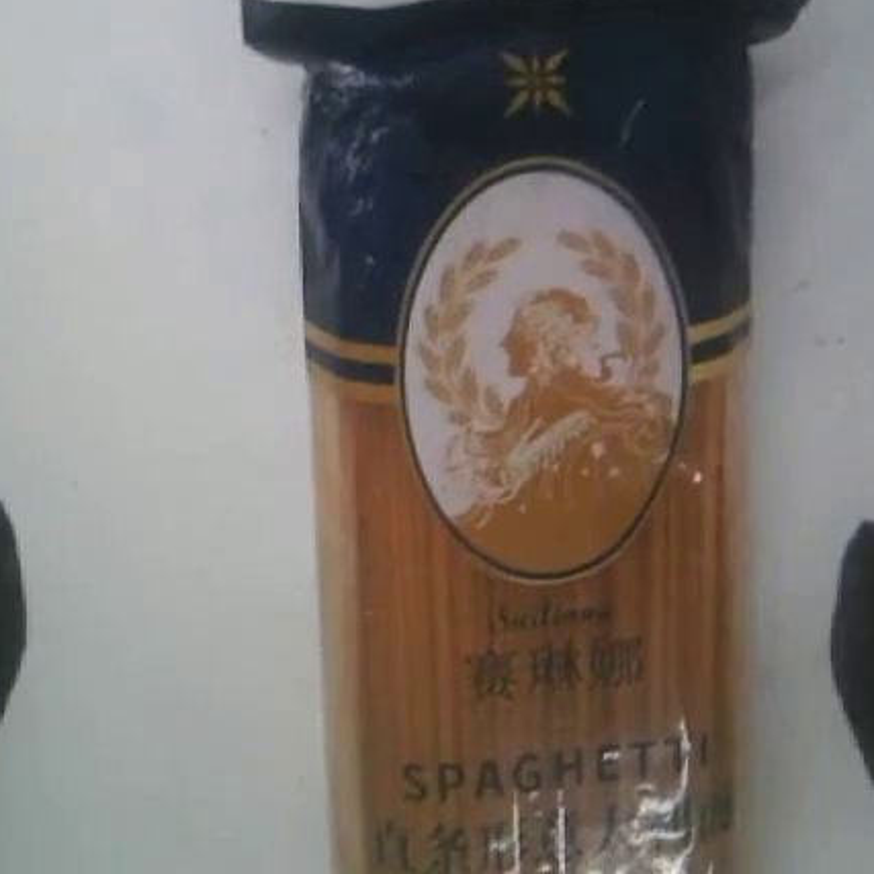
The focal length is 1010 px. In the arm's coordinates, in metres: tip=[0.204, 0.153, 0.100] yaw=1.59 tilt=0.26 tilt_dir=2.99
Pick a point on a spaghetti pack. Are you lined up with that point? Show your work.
Spaghetti pack: at (518, 406)
Spot straight below the gripper: (410, 477)
Gap right in the picture: about 0.019 m
Gap up in the picture: about 0.014 m
Picture right, in the arm's axes = (cos(yaw), sin(yaw)) = (cos(1.59), sin(1.59)) = (-0.019, 1.000)
Picture up, in the arm's axes = (-sin(yaw), cos(yaw)) = (-1.000, -0.019)
Move = gap right * picture right + gap up * picture up = 0.019 * (-0.019, 1.000) + 0.014 * (-1.000, -0.019) = (-0.014, 0.019) m
Target = tip + move = (0.204, 0.153) + (-0.014, 0.019) = (0.190, 0.172) m
Length of the move = sqrt((-0.014)^2 + 0.019^2) = 0.024 m
Lined up (within 0.02 m)? 0.024 >= 0.02, so no
